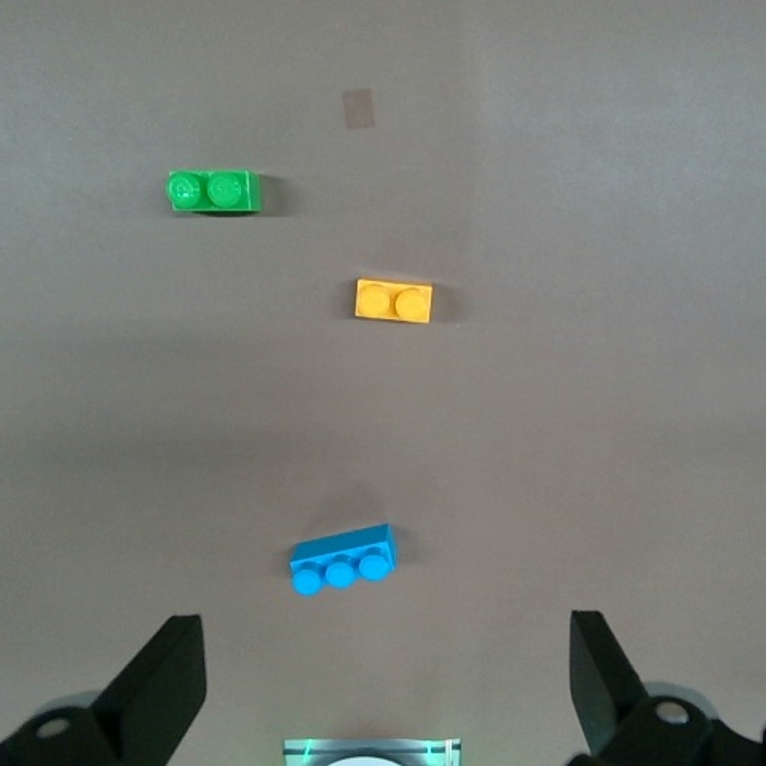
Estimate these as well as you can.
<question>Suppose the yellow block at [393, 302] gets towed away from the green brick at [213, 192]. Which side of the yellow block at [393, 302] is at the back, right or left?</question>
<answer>Left</answer>
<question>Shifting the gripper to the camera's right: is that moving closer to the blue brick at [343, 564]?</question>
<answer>No</answer>
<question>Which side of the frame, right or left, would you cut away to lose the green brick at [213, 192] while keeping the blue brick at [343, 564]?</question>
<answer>Left</answer>
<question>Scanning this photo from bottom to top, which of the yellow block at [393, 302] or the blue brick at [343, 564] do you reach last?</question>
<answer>The yellow block</answer>
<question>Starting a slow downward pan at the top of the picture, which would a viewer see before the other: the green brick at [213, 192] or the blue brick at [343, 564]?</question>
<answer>The green brick</answer>
